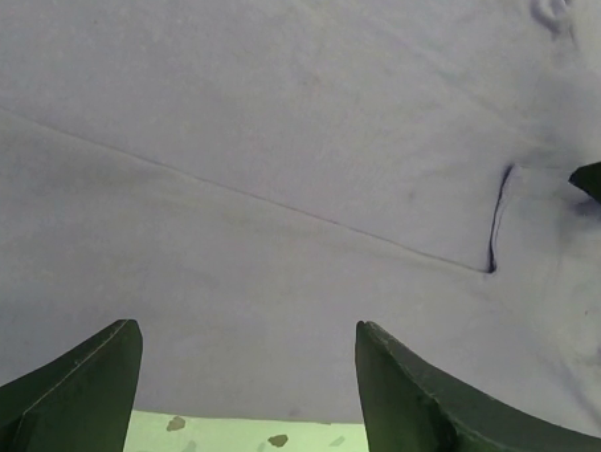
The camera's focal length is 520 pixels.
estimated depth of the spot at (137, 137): 24 centimeters
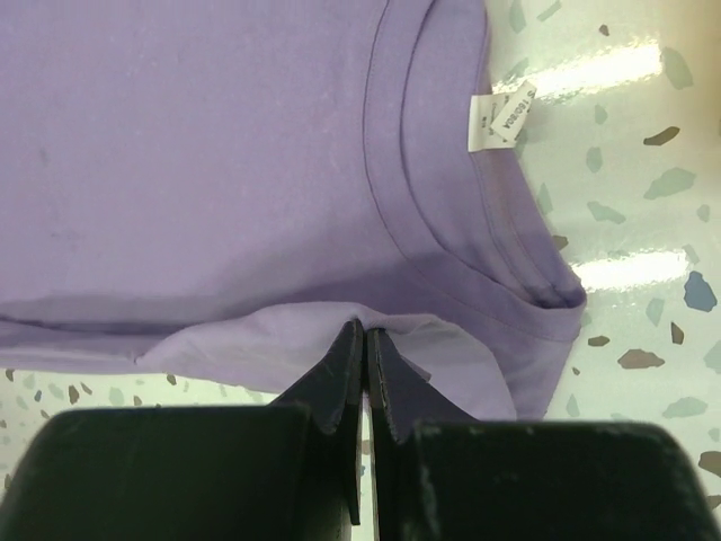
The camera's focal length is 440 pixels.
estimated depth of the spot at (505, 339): 25 centimeters
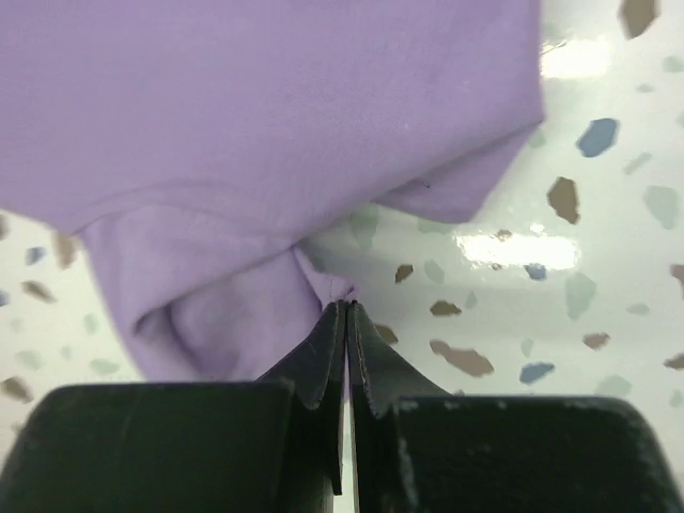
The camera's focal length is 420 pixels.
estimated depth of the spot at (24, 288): 22 centimeters
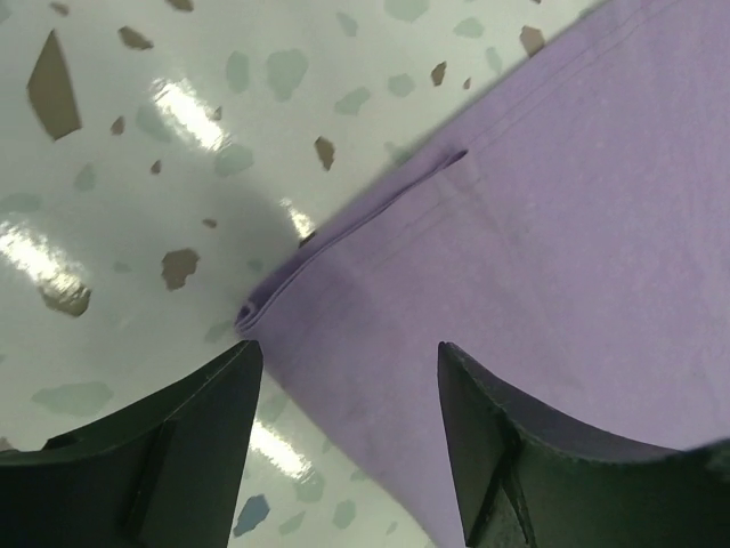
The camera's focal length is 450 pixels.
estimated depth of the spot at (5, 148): 14 centimeters
